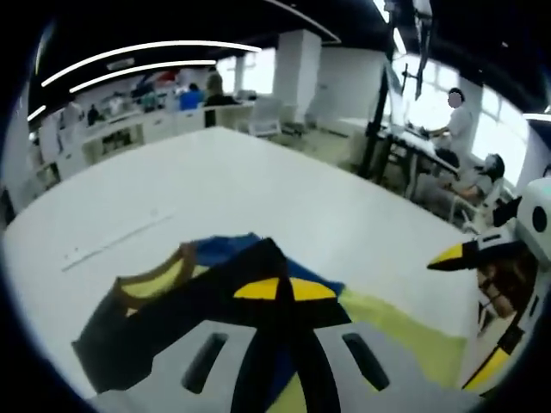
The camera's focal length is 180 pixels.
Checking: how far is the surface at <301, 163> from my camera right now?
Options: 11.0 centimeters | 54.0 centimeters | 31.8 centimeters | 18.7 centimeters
54.0 centimeters
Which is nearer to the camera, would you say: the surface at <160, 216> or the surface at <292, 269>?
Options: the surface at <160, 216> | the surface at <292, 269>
the surface at <292, 269>
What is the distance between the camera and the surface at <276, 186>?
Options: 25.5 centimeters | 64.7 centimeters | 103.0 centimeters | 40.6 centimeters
40.6 centimeters
